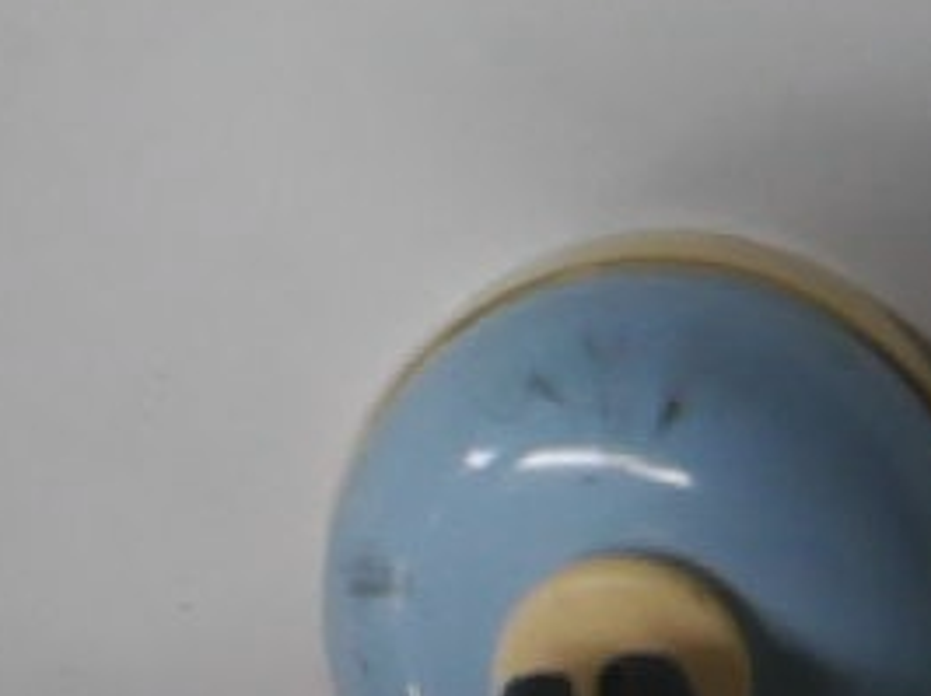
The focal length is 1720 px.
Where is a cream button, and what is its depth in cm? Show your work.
Pixel: (621, 624)
Opposite edges: (502, 632), (749, 655)
Size in pixels = sqrt((749 - 502)^2 + (655 - 632)^2) = 248 px
True size ≈ 1.8 cm
Distance from the camera = focal length * true size / size in pixels = 1720 * 1.8 / 248 = 12.5 cm
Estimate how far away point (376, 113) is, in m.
0.169
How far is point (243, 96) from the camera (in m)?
0.171
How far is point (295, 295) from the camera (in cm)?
17.3
